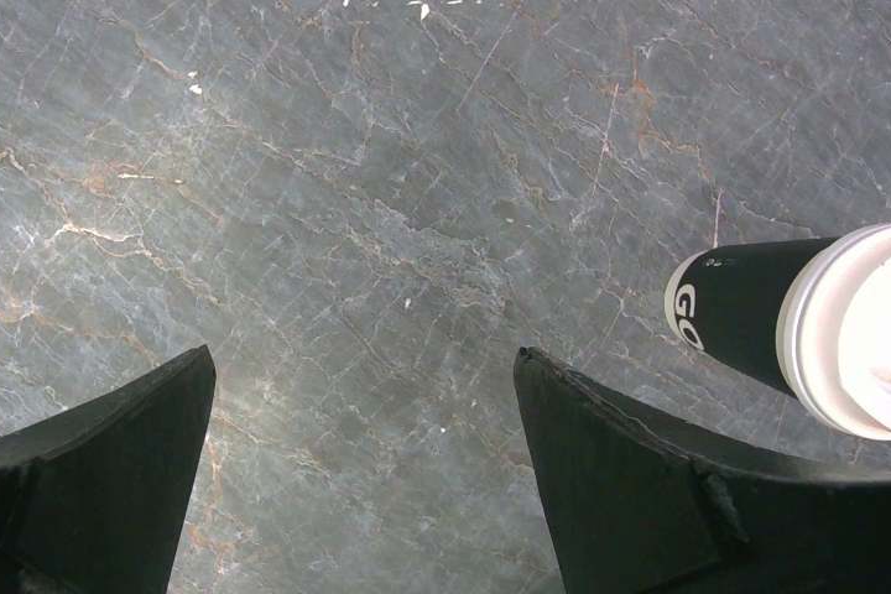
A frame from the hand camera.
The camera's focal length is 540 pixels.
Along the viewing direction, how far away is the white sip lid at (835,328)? 20.3 centimetres
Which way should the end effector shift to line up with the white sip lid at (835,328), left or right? Right
